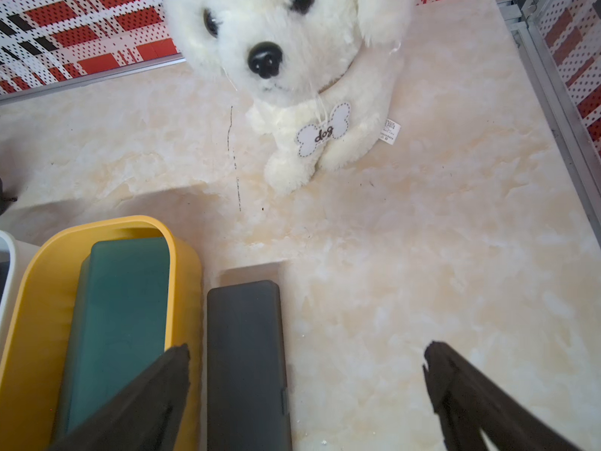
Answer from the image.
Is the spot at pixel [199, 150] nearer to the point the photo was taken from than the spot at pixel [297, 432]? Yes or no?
No
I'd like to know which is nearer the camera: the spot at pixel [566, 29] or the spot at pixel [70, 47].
Looking at the spot at pixel [566, 29] and the spot at pixel [70, 47], what sits nearer the lens is the spot at pixel [566, 29].
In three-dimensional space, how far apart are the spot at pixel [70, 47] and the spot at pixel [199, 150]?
As the crow flies, the spot at pixel [70, 47] to the spot at pixel [199, 150] is 0.325 m.
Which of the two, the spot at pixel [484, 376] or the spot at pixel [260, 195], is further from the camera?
When the spot at pixel [484, 376] and the spot at pixel [260, 195] are compared by camera distance, the farther is the spot at pixel [260, 195].
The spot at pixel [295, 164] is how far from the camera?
The distance from the camera to the spot at pixel [295, 164] is 0.261 m.
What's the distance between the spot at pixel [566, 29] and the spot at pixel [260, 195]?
The vector from the spot at pixel [566, 29] to the spot at pixel [260, 195] has a length of 0.436 m.
